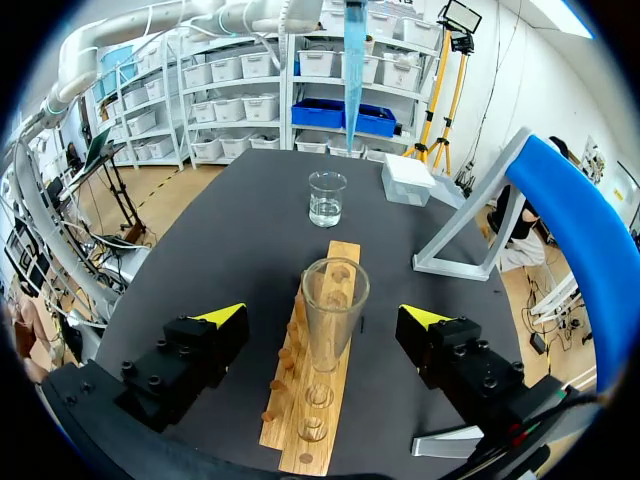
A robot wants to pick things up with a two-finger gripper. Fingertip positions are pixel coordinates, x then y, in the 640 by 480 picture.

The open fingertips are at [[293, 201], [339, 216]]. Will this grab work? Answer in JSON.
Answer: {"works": false, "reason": "slips"}

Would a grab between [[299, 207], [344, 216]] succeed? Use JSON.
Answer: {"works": false, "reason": "slips"}

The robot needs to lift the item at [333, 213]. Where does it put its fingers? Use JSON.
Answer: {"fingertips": [[303, 194], [350, 198]]}

